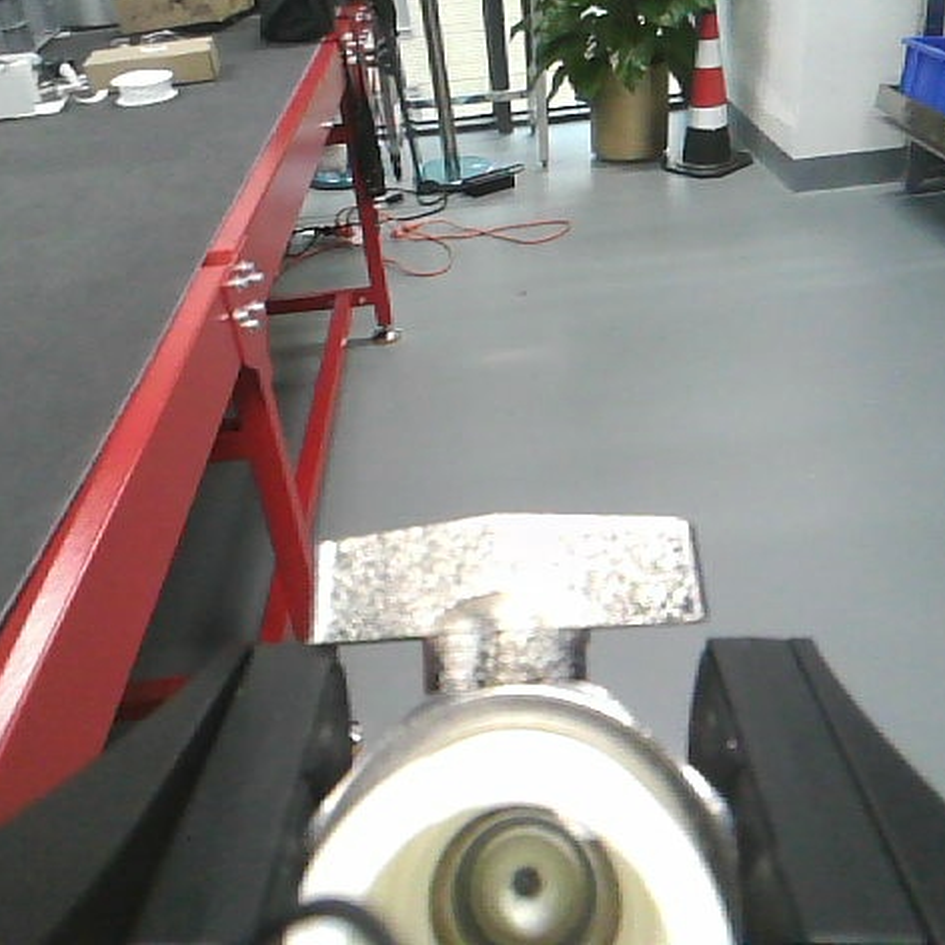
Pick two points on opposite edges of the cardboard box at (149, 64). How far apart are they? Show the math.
Real size ≈ 25.7 cm
Opposite edges: (87, 72), (216, 57)
Apparent size = √((216 - 87)² + (72 - 57)²) = 130 px
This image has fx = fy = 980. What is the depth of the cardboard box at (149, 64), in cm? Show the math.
Depth = focal length · real size / apparent size = 980 · 25.7 / 130 = 193.7 cm
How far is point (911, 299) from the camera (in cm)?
251.5
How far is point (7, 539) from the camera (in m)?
0.678
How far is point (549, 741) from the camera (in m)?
0.104
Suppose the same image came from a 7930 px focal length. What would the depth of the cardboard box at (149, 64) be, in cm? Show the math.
Depth = focal length · real size / apparent size = 7930 · 25.7 / 130 = 1567.7 cm
